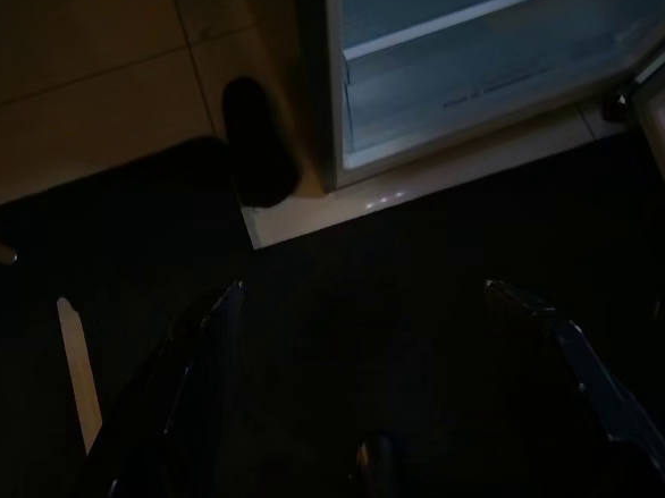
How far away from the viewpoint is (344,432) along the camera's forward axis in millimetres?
620

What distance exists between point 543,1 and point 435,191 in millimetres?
293

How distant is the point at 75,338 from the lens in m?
0.66

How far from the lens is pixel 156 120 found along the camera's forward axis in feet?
2.41

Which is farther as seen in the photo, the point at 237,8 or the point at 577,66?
the point at 237,8

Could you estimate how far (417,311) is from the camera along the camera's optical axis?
0.65 metres

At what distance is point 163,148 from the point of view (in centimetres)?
72.2

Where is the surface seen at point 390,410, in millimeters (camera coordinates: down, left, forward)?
(220, -80, 624)

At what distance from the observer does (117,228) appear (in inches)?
27.43

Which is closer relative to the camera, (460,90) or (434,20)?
(434,20)

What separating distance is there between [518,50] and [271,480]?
620 mm

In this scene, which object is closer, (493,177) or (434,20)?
(434,20)

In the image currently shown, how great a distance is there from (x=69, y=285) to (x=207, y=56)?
1.369 ft

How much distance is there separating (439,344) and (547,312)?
1.893 ft

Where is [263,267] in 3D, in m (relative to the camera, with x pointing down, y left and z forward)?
(0.027, 0.099, 0.670)

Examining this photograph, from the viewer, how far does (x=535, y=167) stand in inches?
26.84

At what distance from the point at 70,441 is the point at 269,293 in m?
0.34

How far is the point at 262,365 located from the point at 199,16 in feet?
1.90

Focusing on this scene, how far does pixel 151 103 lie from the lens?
2.431 feet

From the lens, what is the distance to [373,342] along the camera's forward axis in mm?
642

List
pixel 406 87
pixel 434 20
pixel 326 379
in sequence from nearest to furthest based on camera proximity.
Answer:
1. pixel 434 20
2. pixel 406 87
3. pixel 326 379

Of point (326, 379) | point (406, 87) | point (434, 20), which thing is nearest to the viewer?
point (434, 20)

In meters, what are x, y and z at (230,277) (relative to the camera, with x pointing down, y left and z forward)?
(0.042, 0.147, 0.670)
